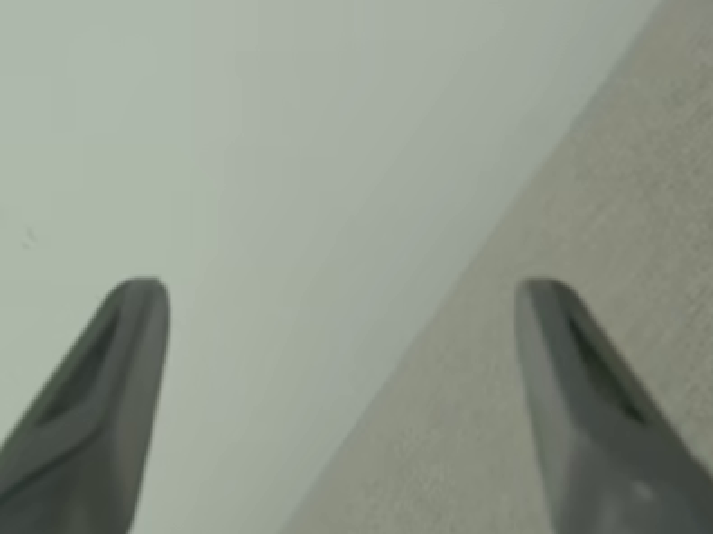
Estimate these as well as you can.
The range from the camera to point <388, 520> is 43.0 cm.
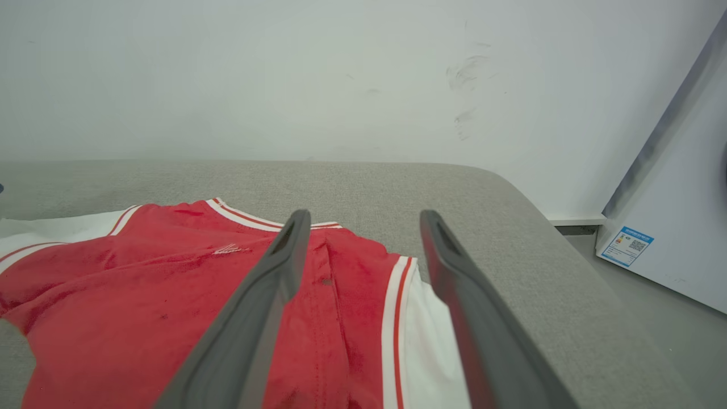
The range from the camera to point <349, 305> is 20.4 cm.
